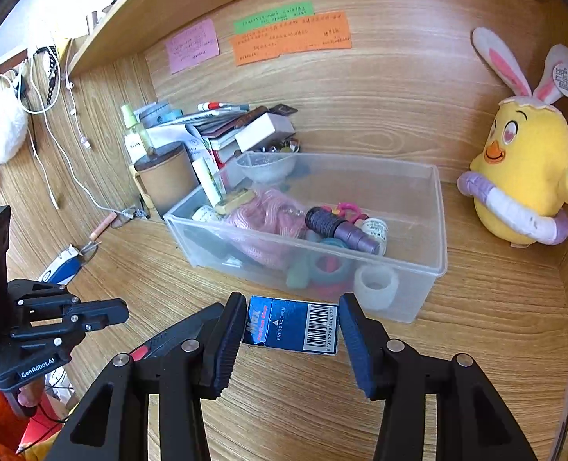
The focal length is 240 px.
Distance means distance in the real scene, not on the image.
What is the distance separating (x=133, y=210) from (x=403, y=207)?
0.51m

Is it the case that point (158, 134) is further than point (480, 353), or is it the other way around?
point (158, 134)

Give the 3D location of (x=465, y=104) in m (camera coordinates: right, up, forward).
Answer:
(0.257, 0.186, 0.237)

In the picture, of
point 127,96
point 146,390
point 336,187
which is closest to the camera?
point 146,390

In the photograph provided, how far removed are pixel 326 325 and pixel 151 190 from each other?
13.72 inches

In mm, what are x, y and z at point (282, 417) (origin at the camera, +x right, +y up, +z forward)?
(-2, -134, 136)

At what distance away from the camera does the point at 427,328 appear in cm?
16.5

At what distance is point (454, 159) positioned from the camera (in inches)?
11.74

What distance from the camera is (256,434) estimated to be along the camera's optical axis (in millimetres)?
127

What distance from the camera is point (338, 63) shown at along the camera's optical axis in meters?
0.30

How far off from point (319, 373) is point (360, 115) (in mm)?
352

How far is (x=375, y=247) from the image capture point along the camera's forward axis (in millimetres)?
193

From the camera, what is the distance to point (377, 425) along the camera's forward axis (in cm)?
11.7

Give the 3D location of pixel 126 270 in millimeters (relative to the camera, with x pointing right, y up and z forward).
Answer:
(-239, -58, 306)

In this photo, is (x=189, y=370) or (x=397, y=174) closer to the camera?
(x=189, y=370)

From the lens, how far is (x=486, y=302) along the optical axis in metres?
0.16

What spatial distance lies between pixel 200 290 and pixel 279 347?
0.17 m

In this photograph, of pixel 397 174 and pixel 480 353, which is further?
pixel 397 174

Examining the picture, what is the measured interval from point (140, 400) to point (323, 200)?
12.15 inches

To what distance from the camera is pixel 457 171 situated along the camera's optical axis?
305 mm

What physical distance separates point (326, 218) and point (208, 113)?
0.26 metres

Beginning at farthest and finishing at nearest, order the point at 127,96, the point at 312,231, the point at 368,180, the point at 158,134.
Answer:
the point at 127,96
the point at 158,134
the point at 368,180
the point at 312,231

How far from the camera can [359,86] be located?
306 millimetres
